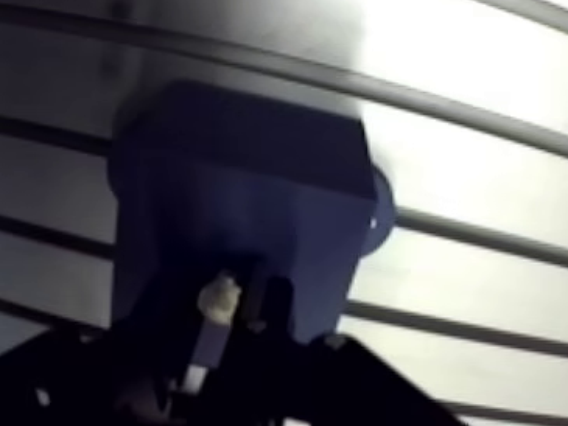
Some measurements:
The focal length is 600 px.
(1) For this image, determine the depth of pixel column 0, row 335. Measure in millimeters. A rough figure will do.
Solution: Around 295mm.
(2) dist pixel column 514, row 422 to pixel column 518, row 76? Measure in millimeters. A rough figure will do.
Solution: Around 192mm.
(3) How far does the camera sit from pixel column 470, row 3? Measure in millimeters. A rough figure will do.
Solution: Around 209mm.
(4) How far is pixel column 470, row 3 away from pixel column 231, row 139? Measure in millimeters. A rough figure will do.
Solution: Around 106mm.
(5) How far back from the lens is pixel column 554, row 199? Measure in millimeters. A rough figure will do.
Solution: Around 239mm.
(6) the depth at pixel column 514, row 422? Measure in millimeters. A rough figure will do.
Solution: Around 299mm.
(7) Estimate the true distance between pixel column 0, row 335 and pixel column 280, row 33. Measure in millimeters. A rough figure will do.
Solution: Around 217mm.
